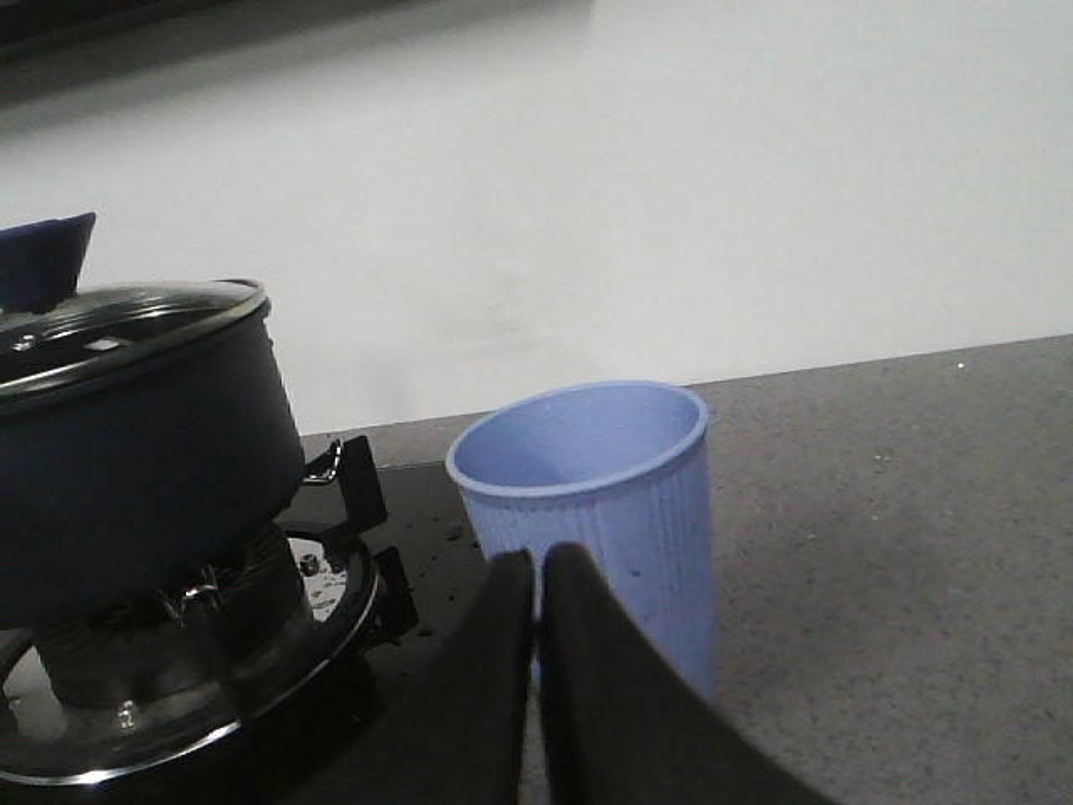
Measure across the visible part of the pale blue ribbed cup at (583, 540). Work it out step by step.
Real size ≈ 7.0 cm
Edge pixels: (480, 544), (712, 537)
Size in pixels = sqrt((712 - 480)^2 + (544 - 537)^2) = 232 px
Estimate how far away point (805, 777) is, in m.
0.24
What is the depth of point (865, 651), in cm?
28.9
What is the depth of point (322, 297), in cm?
62.3
